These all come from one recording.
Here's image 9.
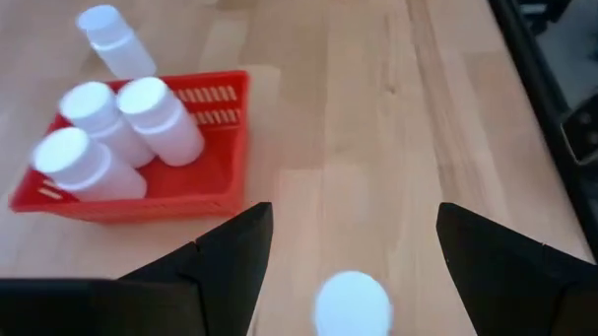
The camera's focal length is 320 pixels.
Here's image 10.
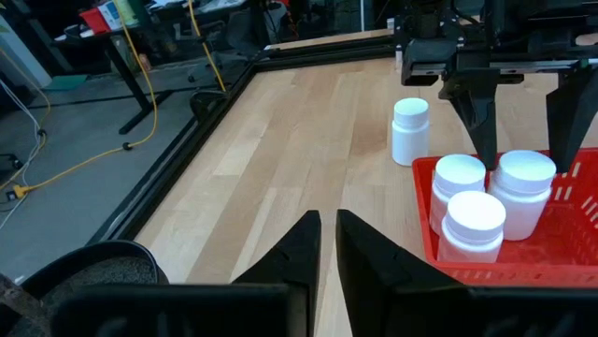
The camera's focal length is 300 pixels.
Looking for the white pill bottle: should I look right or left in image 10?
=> Right
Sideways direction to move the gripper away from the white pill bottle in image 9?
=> Right
